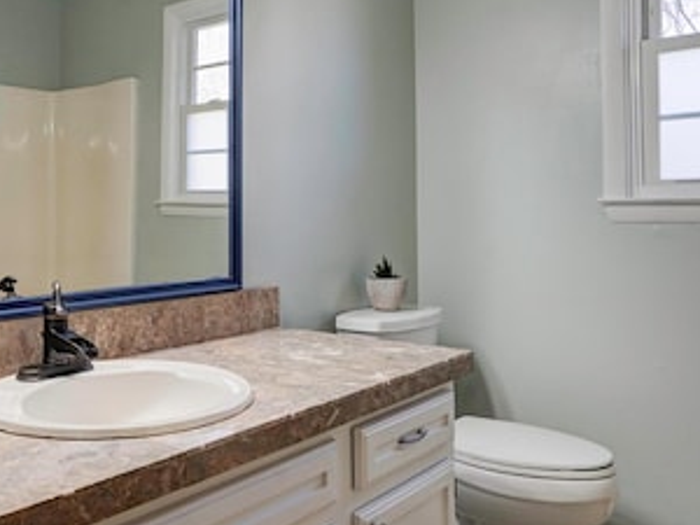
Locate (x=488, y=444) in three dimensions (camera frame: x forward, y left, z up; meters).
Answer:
(2.11, -0.37, -0.50)

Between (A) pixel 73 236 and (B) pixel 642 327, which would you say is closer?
(A) pixel 73 236

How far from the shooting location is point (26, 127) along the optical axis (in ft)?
4.46

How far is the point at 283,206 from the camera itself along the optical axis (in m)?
2.07

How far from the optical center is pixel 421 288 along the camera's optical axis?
9.14 ft

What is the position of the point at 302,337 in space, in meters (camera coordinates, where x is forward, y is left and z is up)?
(1.88, 0.14, -0.19)

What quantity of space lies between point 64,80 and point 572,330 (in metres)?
1.83

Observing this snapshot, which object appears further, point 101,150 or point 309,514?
point 101,150

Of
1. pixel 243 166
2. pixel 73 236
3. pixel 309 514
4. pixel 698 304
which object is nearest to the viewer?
pixel 309 514

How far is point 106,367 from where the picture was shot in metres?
1.35

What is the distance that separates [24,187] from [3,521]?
83 centimetres

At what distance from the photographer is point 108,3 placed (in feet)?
4.93

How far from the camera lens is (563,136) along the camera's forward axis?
2475 millimetres

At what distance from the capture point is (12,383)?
3.86 ft

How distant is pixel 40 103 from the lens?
4.52ft

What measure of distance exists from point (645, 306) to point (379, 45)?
3.98 feet

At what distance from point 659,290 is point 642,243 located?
0.15m

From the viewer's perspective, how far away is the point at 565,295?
252 centimetres

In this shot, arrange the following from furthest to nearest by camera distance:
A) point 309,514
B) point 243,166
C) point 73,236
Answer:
point 243,166, point 73,236, point 309,514

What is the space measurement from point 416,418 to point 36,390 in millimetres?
773

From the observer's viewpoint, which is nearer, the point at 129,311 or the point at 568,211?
the point at 129,311

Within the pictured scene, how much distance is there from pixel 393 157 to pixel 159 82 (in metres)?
1.14

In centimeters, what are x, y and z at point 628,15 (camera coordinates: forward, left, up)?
(237, -86, 79)
